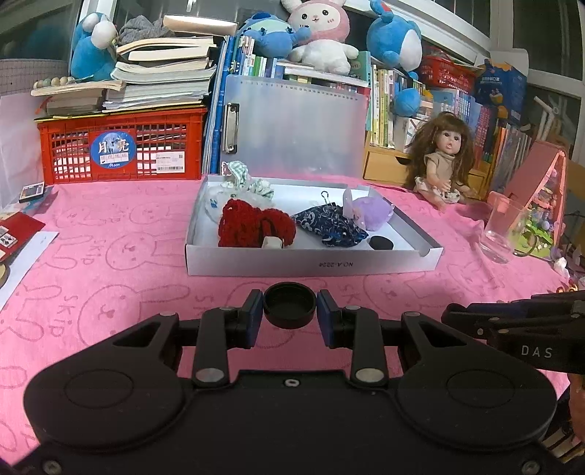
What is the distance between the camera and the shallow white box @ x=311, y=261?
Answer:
273 millimetres
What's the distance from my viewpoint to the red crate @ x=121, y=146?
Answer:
453 millimetres
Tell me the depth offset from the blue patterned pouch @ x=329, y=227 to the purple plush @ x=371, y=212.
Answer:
54 millimetres
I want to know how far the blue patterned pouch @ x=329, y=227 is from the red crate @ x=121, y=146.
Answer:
438 millimetres
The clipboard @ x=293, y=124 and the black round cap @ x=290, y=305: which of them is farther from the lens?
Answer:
The clipboard
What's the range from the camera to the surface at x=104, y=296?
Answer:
205 millimetres
